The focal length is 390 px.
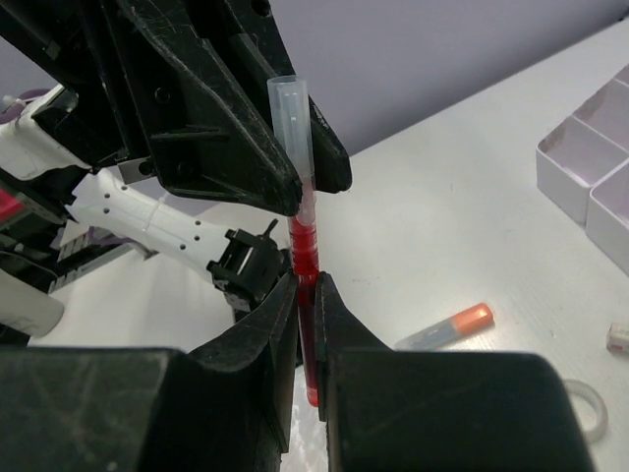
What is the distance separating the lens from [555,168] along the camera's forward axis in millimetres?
458

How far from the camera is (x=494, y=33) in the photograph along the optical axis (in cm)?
67.5

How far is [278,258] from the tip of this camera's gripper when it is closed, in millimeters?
342

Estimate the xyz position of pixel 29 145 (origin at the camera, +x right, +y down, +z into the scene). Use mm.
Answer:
(-270, -81, 351)

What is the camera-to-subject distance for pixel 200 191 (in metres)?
0.15

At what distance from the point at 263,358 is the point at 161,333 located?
25.34 inches

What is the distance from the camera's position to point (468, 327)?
0.44 meters

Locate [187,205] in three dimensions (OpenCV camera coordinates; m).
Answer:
(-0.273, -0.057, 0.773)

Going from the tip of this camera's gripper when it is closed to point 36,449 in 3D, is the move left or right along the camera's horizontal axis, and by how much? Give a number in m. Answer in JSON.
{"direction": "left", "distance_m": 0.016}

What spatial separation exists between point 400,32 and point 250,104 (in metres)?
0.61

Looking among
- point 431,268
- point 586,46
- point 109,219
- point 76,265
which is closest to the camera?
point 109,219

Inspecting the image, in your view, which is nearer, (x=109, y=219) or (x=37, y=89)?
(x=109, y=219)

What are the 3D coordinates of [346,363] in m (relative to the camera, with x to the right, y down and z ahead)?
(0.002, 0.011, 0.034)

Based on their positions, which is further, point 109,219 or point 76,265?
point 76,265

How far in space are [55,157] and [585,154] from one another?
22.63 inches

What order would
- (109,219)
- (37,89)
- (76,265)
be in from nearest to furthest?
(109,219)
(37,89)
(76,265)

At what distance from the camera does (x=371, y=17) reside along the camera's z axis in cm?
60.8

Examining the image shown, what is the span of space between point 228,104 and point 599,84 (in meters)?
0.68

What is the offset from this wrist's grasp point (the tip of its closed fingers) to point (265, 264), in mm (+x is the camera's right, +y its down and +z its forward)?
(-64, 19, 325)

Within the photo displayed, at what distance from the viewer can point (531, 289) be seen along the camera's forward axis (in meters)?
0.45

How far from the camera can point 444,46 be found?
669 millimetres

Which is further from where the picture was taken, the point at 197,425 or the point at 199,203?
the point at 199,203

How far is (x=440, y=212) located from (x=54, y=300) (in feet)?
2.55

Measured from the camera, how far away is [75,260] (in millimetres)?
909

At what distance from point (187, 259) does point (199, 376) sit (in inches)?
17.91

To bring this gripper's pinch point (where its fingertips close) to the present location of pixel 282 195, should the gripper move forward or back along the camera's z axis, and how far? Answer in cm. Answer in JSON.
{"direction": "back", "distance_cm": 3.4}

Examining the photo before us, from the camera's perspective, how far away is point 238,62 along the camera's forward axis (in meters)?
0.14
